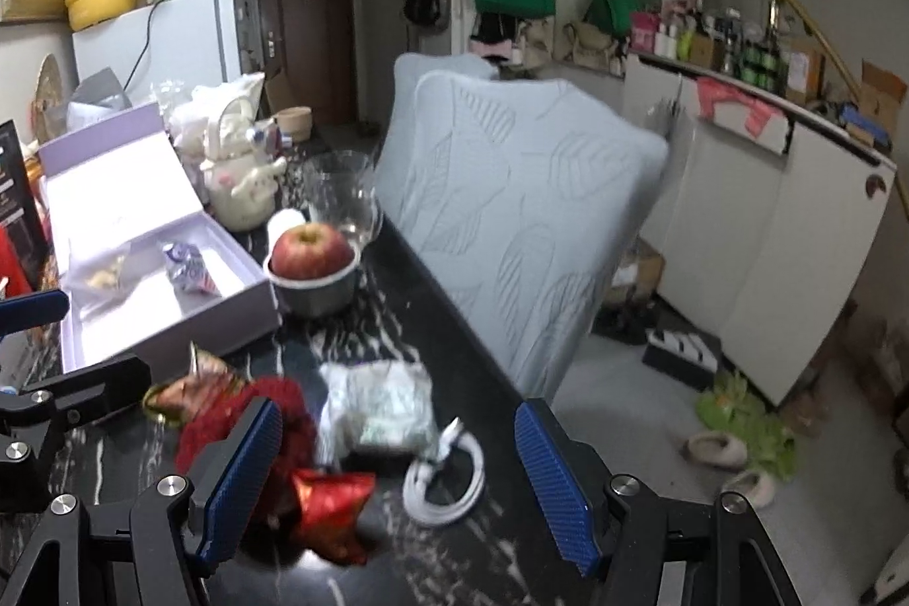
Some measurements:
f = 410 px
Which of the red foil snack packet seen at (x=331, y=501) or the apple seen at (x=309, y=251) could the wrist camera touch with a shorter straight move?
the red foil snack packet
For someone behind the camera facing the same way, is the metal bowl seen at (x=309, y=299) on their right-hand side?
no
